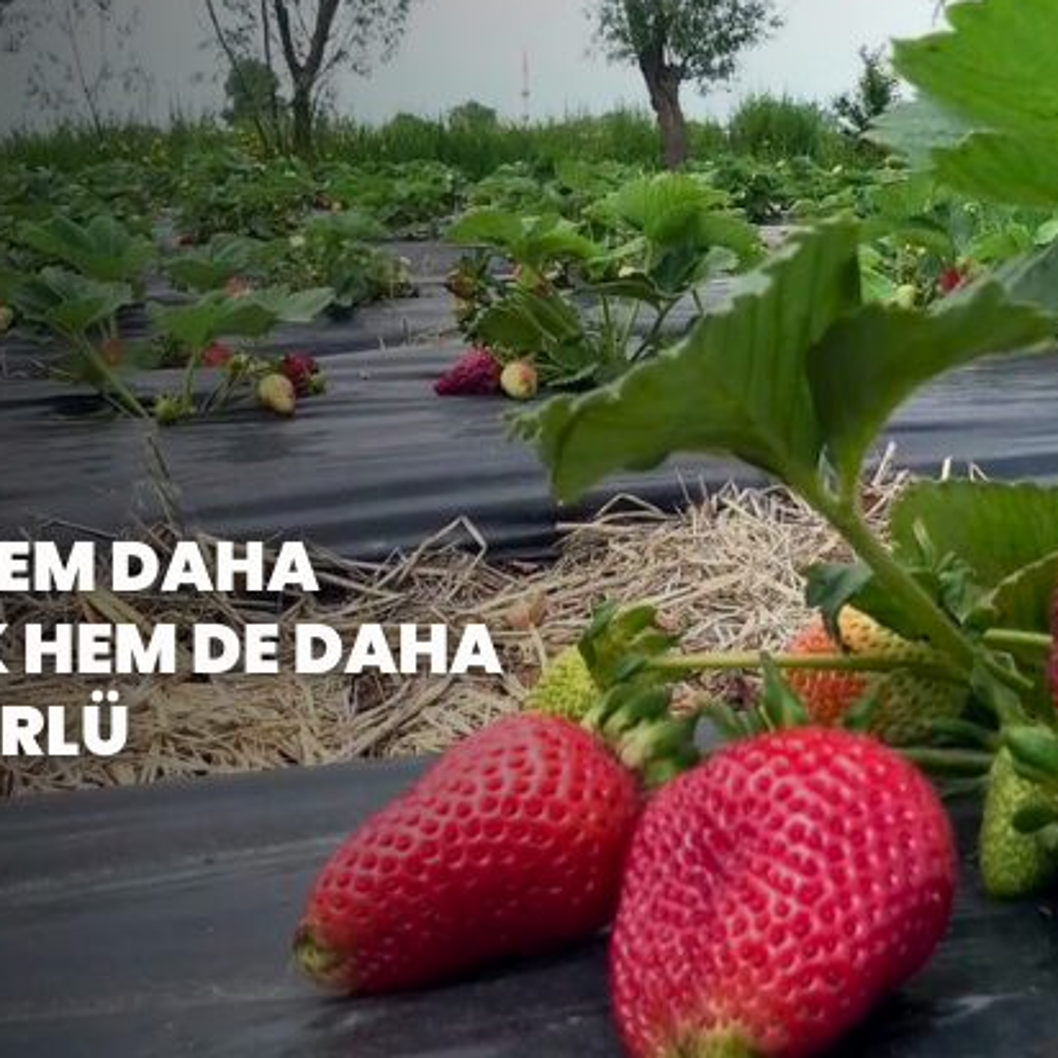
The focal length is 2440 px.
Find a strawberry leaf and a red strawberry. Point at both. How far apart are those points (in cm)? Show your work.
Strawberry leaf: at (799, 371), depth: about 30.0 cm
Red strawberry: at (476, 861), depth: about 32.2 cm
Offset in the image plane: about 7.6 cm
Depth offset = 32.2 - 30.0 = 2.2 cm
Total distance = sqrt(offset in the image plane^2 + depth offset^2) = sqrt(7.6^2 + 2.2^2) = 7.9 cm
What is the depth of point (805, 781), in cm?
29.8
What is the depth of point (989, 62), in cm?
31.6
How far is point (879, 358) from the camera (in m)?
0.293
